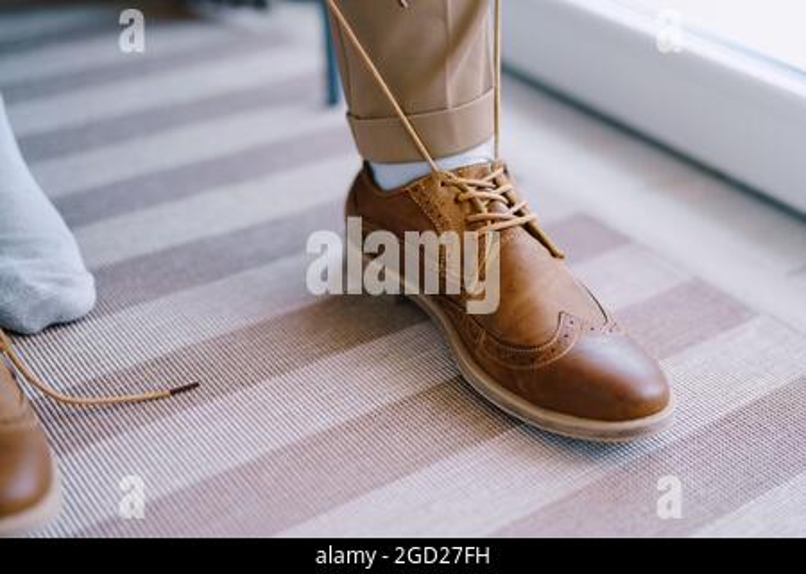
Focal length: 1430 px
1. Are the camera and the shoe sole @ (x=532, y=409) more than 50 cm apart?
Yes.
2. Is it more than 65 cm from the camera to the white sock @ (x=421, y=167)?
Yes.
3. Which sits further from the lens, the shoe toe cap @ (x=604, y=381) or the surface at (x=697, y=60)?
The surface at (x=697, y=60).
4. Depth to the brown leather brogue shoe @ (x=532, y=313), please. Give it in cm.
90.0 cm.
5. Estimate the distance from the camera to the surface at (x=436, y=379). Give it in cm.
94.9 cm.
